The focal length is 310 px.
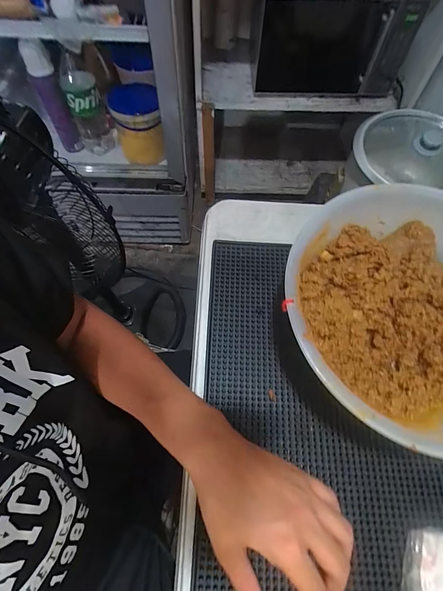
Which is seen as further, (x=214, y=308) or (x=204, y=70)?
(x=204, y=70)

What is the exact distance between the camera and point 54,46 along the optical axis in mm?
776

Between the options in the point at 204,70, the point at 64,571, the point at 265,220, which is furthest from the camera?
the point at 204,70

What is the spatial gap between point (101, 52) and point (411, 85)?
911 mm

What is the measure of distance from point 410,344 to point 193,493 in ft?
0.88

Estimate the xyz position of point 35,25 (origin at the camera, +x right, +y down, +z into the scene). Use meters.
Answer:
(-0.426, -0.617, 0.712)

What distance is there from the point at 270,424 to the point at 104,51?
3.639ft

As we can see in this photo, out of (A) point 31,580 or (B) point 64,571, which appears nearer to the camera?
(A) point 31,580

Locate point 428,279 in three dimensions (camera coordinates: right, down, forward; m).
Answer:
(0.210, -0.016, 0.316)

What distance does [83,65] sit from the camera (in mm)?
841

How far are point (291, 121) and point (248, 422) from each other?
1.53 meters

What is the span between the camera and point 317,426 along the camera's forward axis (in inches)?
12.66

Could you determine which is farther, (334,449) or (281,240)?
(281,240)

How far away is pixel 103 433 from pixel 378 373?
306mm

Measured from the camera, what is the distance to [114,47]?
0.87 meters

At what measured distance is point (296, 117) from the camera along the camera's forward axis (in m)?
1.45

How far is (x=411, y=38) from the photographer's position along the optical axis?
0.78 m

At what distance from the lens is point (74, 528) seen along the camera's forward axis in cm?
31.3

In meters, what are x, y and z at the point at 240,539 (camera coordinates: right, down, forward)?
(0.015, 0.184, 0.235)

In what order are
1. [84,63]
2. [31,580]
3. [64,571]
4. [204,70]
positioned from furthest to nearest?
[204,70] → [84,63] → [64,571] → [31,580]

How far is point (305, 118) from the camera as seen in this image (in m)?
1.43

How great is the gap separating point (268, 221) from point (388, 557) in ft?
1.21

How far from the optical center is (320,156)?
1689mm
